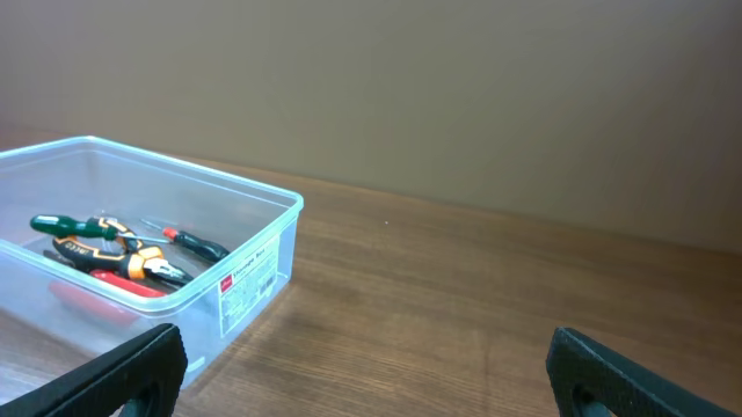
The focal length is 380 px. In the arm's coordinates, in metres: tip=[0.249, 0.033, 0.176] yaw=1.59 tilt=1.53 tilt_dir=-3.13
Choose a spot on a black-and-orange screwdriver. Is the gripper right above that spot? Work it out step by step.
Black-and-orange screwdriver: pixel (202, 247)
Spot straight below the gripper: below the image
Offset right in the image ≈ -0.165 m
Offset up in the image ≈ 0.276 m
Image right, in the arm's axes = (cos(yaw), sin(yaw)) = (cos(1.59), sin(1.59)) = (-0.019, 1.000)
Image up, in the arm's axes = (-sin(yaw), cos(yaw)) = (-1.000, -0.019)
Move = offset right · image right + offset up · image up = -0.165 · (-0.019, 1.000) + 0.276 · (-1.000, -0.019) = (-0.273, -0.170) m
New position = tip + move = (0.249, 0.033) + (-0.273, -0.170) = (-0.024, -0.137) m
Length of the move = √((-0.273)² + (-0.170)²) = 0.322 m
Lined up (within 0.02 m)? 0.322 ≥ 0.02, so no
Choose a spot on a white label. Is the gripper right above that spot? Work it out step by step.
White label: pixel (246, 285)
Spot straight below the gripper: below the image
Offset right in the image ≈ -0.087 m
Offset up in the image ≈ 0.178 m
Image right, in the arm's axes = (cos(yaw), sin(yaw)) = (cos(1.59), sin(1.59)) = (-0.019, 1.000)
Image up, in the arm's axes = (-sin(yaw), cos(yaw)) = (-1.000, -0.019)
Move = offset right · image right + offset up · image up = -0.087 · (-0.019, 1.000) + 0.178 · (-1.000, -0.019) = (-0.176, -0.090) m
New position = tip + move = (0.249, 0.033) + (-0.176, -0.090) = (0.073, -0.057) m
Length of the move = √((-0.176)² + (-0.090)²) = 0.198 m
Lined up (within 0.02 m)? 0.198 ≥ 0.02, so no
